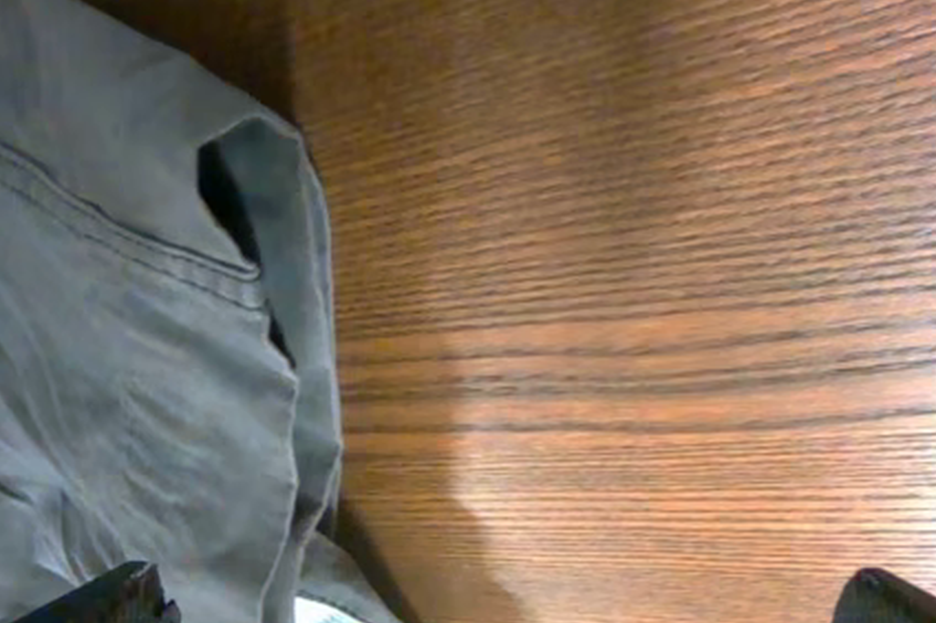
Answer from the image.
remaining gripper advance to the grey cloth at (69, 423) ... 12 cm
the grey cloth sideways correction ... left 14 cm
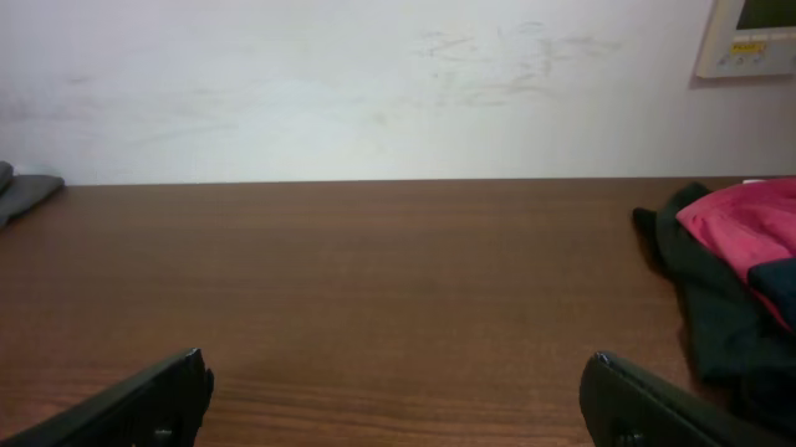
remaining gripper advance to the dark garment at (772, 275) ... 20 cm
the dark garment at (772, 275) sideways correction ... right 30 cm
